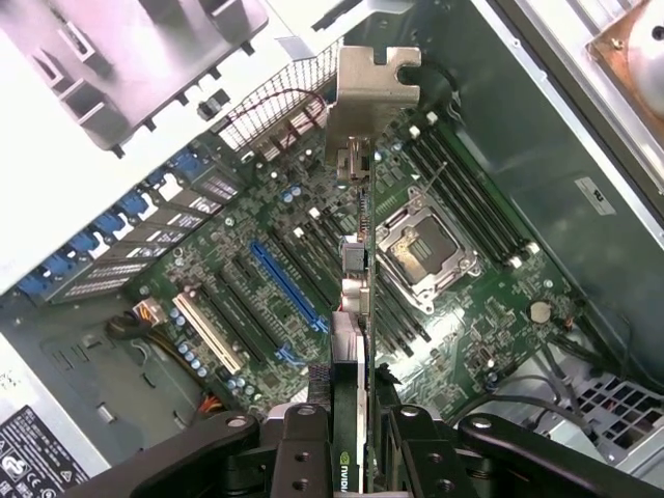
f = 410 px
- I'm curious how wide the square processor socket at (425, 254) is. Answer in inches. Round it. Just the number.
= 3
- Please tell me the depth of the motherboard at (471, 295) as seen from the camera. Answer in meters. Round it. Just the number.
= 0.37
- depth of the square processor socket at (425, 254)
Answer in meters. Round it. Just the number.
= 0.37
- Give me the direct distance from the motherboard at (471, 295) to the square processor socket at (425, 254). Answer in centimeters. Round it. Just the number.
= 6
